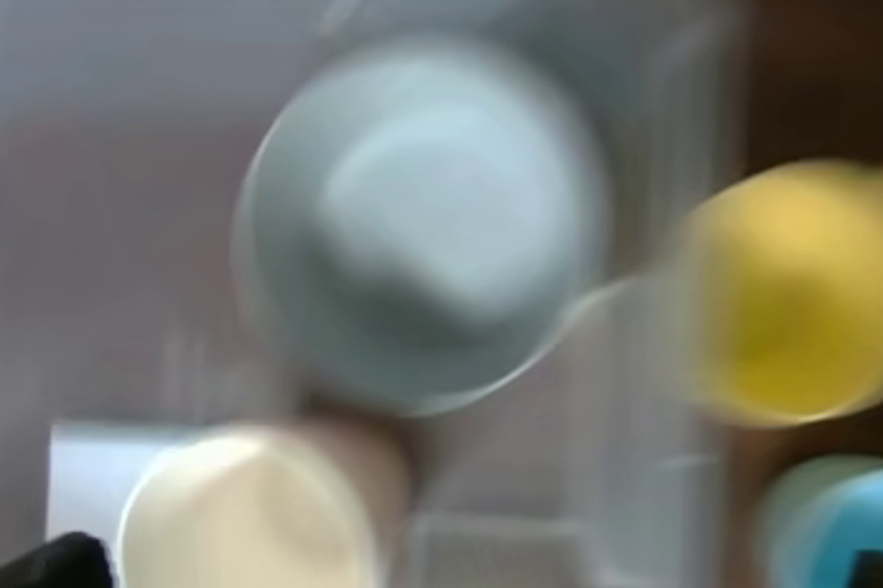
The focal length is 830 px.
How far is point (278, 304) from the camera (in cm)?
29.2
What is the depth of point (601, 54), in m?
0.334
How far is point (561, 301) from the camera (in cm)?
27.8
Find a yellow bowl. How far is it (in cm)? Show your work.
Location: (815, 253)
Opposite edges: (815, 161), (821, 418)
Apparent span = sqrt((821 - 815)^2 + (418 - 161)^2) = 257 px
True span ≈ 7.8 cm
Depth = focal length * true span / apparent span = 830 * 7.8 / 257 = 25.2 cm
